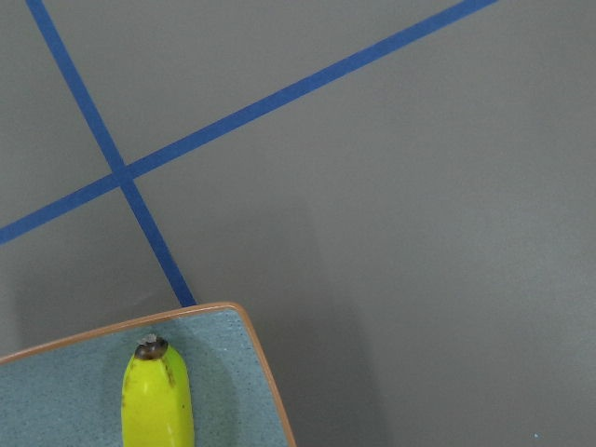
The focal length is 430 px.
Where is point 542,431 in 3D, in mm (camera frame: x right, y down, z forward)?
(182, 153, 319)

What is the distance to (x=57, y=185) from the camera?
0.298 metres

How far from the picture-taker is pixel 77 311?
30.4cm

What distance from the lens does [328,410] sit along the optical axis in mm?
314

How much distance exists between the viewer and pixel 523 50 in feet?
0.983

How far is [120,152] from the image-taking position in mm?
297

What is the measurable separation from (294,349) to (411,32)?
236mm

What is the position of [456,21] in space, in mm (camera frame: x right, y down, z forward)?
(109, -140, 297)

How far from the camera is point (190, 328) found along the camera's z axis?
24.8 cm

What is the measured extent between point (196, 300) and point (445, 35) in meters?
0.253

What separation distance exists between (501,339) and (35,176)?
349mm

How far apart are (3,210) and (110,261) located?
3.19 inches

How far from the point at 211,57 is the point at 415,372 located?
0.868ft

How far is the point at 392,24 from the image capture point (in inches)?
11.66

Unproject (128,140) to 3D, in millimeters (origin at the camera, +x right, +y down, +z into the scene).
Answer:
(-116, -59, 297)

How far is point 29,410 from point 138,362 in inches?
3.34

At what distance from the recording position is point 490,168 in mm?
305

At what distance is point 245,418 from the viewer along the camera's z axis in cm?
25.8

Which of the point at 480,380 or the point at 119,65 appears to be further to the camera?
the point at 480,380
